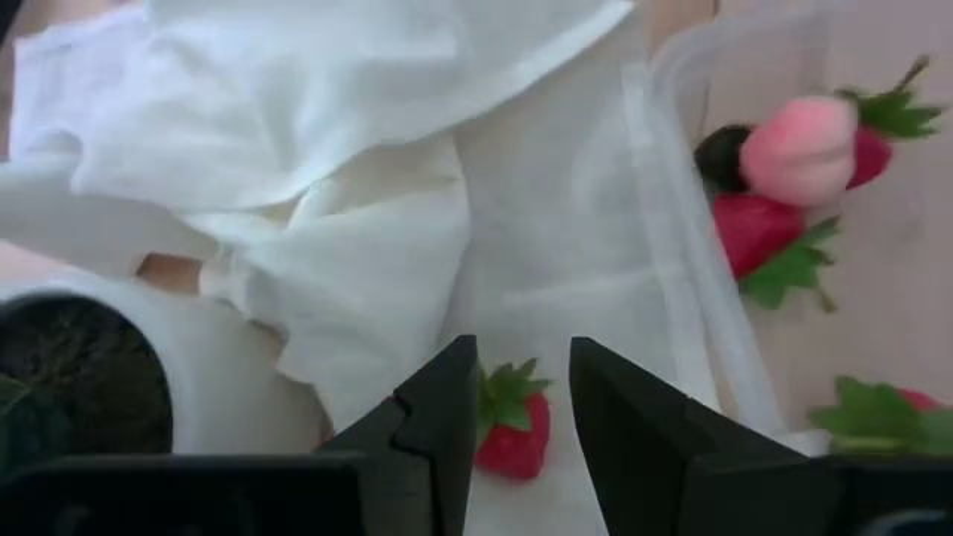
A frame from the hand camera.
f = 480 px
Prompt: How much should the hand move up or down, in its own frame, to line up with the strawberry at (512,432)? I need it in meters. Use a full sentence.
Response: The gripper's vertical error to the strawberry at (512,432), expressed in its own frame, is 0.048 m down.

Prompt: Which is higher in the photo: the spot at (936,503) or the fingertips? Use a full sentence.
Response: In the photo, the fingertips appear higher than the spot at (936,503).

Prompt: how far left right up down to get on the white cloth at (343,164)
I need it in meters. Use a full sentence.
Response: The gripper is lined up with the white cloth at (343,164) once it moves 0.054 m left and 0.035 m up.

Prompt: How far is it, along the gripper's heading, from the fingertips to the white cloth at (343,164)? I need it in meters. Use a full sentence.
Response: The remaining forward travel before the fingers are even with the white cloth at (343,164) is 0.060 m.

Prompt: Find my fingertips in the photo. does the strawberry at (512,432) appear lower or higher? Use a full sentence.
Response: The strawberry at (512,432) is lower in the photo.

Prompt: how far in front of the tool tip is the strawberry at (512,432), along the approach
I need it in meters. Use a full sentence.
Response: For the fingertips to be even with the strawberry at (512,432), the arm must advance 0.034 m.

